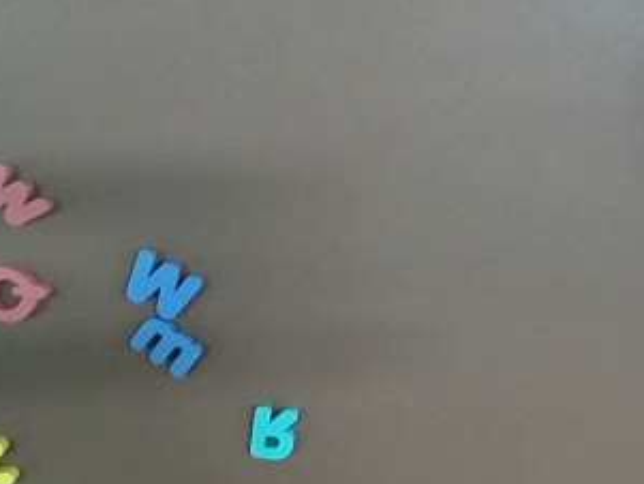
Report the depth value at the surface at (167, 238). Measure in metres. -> 0.492
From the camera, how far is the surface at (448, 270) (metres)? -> 0.483
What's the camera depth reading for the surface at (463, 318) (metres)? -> 0.489
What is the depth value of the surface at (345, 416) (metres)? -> 0.510
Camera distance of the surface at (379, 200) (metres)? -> 0.477
